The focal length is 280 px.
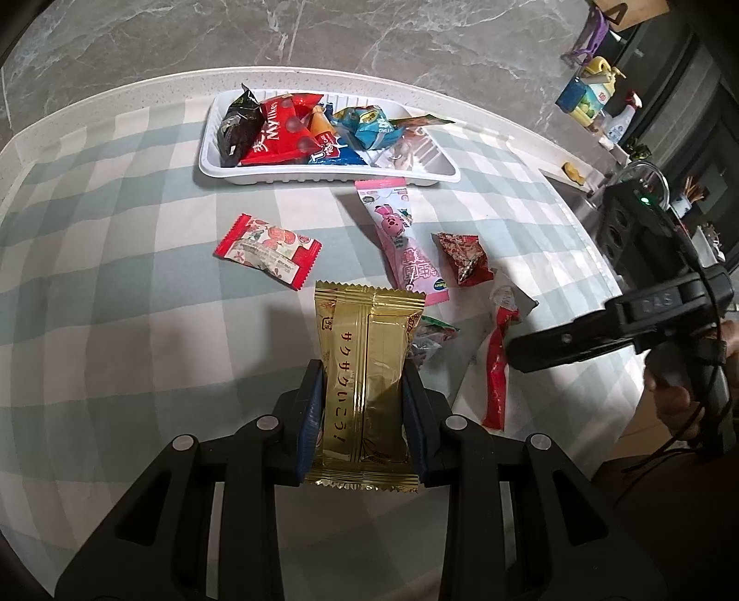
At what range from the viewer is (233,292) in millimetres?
176

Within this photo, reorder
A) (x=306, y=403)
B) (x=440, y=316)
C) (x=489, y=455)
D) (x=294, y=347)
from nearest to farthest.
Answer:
(x=489, y=455) < (x=306, y=403) < (x=294, y=347) < (x=440, y=316)

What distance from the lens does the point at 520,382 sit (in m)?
0.210

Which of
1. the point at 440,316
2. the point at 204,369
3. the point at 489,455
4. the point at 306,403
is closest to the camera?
the point at 489,455

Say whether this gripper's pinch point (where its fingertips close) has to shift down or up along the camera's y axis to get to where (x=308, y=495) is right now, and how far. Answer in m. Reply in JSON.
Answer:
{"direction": "down", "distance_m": 0.070}

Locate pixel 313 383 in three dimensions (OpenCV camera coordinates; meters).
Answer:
(-0.016, 0.028, 0.094)

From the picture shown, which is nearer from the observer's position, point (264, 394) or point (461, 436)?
point (461, 436)

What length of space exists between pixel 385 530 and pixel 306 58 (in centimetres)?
49.8

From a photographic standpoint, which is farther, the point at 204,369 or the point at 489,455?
the point at 204,369

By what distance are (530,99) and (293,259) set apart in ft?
2.074

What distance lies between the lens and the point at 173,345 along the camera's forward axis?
0.479 ft

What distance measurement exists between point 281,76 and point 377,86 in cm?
14.5

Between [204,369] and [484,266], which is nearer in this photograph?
[204,369]

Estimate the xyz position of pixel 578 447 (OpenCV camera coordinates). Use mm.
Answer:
(217, 146, 199)

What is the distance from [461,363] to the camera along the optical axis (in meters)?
0.201

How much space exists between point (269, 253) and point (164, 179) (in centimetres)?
14.5

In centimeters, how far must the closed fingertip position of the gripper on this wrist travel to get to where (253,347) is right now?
7.2

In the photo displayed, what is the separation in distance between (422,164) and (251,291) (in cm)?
26.7

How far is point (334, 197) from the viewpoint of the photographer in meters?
0.249

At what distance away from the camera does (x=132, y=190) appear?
0.187 metres

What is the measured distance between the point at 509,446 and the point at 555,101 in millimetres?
767

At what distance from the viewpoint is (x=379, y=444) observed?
9.7cm

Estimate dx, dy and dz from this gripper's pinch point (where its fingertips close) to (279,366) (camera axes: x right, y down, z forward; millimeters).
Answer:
(-47, 4, 32)

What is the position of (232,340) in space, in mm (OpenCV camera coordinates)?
(-77, 24, 161)

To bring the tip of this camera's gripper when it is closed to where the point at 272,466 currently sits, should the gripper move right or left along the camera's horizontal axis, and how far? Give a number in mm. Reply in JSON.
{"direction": "left", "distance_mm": 22}

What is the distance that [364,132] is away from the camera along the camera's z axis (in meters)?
0.267

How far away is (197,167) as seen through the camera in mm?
223
